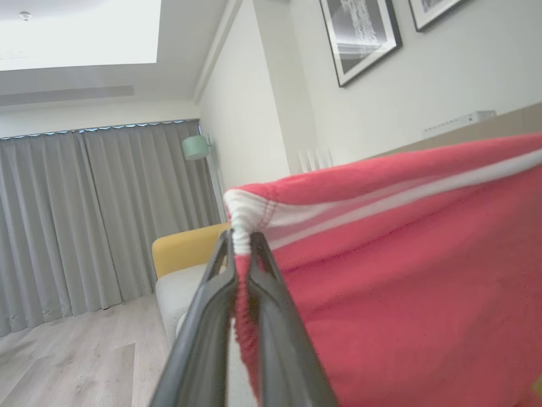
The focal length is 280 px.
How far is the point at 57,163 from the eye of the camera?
2.800 meters

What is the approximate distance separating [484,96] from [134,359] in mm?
2139

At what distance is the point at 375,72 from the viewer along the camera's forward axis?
1.454 meters

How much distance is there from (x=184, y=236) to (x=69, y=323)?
1.498 m

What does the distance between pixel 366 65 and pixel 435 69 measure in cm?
36.1

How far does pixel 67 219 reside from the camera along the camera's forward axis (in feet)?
9.118

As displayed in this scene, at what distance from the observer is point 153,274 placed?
10.181 ft

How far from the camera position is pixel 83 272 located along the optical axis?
9.112 feet

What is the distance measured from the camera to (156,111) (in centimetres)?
329.1

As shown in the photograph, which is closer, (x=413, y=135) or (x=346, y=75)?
(x=413, y=135)

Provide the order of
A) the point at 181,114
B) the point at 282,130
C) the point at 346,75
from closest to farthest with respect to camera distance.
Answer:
the point at 346,75 < the point at 282,130 < the point at 181,114

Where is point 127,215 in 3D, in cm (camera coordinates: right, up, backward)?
(-167.7, -13.2, -305.5)

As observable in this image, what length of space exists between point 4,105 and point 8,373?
2549mm

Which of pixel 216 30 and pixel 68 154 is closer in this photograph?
pixel 216 30

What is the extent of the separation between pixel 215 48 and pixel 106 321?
2.679 metres

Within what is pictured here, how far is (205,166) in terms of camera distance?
11.596 ft

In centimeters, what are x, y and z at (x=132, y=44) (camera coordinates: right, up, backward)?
(-117.2, 134.9, -225.0)

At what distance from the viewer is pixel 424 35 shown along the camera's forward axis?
1.207m

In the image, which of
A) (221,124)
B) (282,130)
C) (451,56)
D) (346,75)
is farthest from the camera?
(221,124)

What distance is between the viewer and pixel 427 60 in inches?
48.05

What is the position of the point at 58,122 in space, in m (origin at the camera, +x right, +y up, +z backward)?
(-2.344, 0.900, -2.805)

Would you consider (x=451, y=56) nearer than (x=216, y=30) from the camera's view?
Yes

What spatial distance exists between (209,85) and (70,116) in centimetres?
159.9
